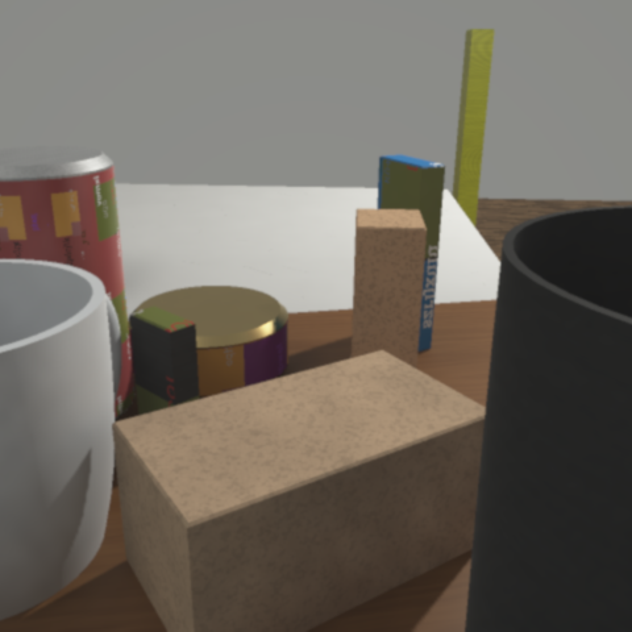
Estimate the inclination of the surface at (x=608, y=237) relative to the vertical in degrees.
0 degrees.

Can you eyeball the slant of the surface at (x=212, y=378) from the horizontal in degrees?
90 degrees.

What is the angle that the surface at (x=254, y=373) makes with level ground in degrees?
90 degrees.

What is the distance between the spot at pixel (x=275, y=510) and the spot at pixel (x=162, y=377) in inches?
4.6 in.

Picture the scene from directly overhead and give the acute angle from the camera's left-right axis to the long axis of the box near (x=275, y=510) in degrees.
33 degrees.

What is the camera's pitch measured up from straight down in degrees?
69 degrees.

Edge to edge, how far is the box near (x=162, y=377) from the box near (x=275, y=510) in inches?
1.9 in.

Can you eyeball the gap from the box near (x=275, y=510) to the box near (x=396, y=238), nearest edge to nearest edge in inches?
2.3 in.

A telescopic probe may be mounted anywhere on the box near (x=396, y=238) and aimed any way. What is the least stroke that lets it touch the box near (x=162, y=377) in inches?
3.2 in.

